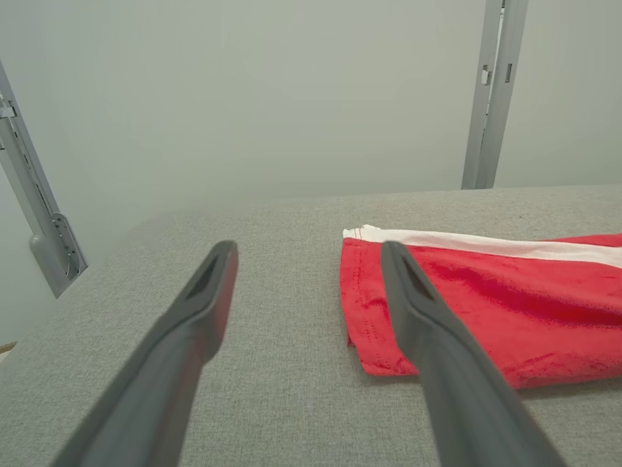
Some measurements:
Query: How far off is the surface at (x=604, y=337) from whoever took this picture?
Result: about 22.7cm
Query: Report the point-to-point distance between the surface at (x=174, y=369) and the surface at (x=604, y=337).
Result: about 26.5cm
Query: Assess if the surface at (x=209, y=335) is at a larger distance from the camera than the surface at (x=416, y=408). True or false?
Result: false
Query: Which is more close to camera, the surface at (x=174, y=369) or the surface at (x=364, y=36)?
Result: the surface at (x=174, y=369)
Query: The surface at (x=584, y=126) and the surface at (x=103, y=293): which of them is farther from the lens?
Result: the surface at (x=584, y=126)
